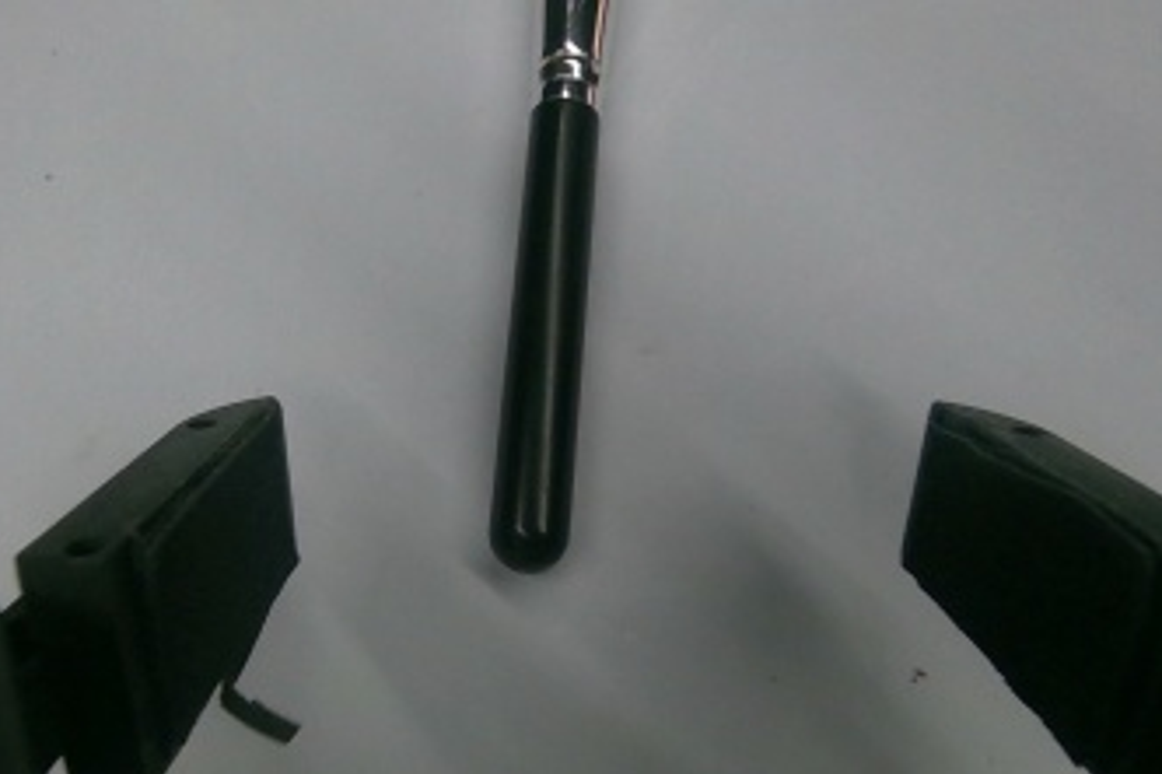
**Question:** what depth is the glossy black handle at
**Answer:** 114 mm.

**Question:** What's the real length of the glossy black handle, longest dimension?
**Answer:** 74 mm.

**Question:** Quick one: is the glossy black handle under 25 mm wide?
**Answer:** Yes.

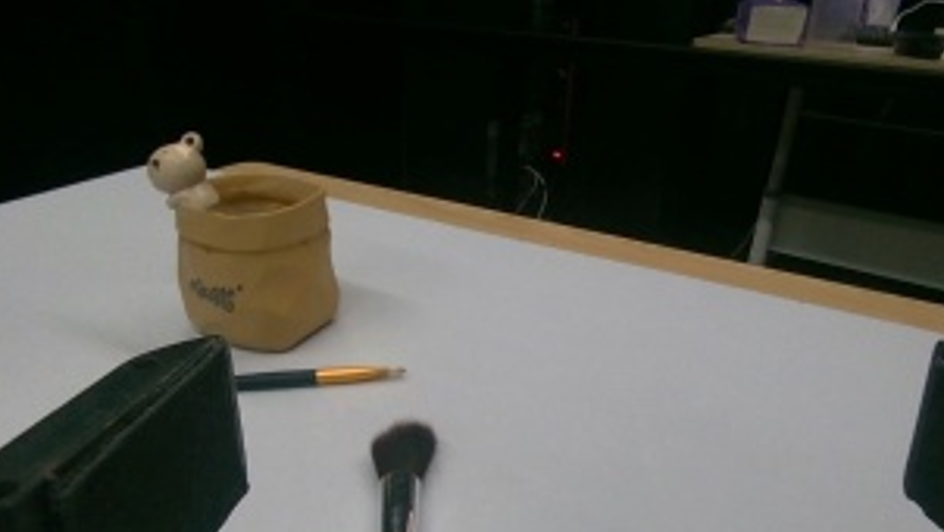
**Question:** what depth is the brush at
**Answer:** 272 mm.

**Question:** Quick one: is the tan sack-shaped holder under 40 mm wide?
**Answer:** No.

